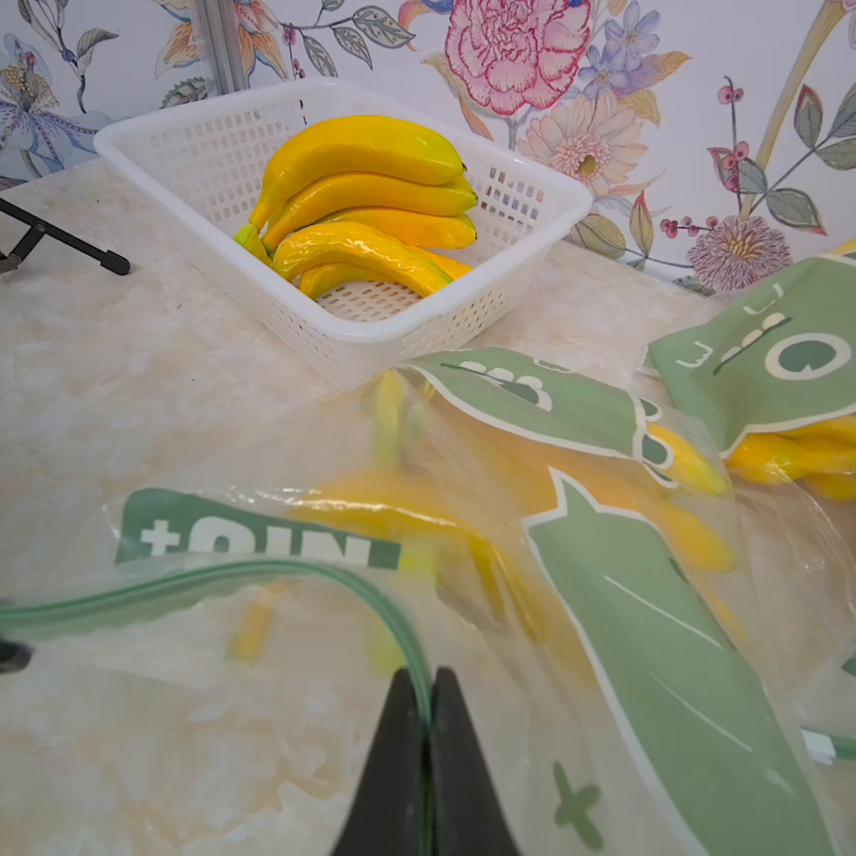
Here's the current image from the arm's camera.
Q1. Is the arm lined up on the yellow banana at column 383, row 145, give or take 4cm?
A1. No.

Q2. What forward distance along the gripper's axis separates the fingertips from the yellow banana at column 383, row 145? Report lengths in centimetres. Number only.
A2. 37.4

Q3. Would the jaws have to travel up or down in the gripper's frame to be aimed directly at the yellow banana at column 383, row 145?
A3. up

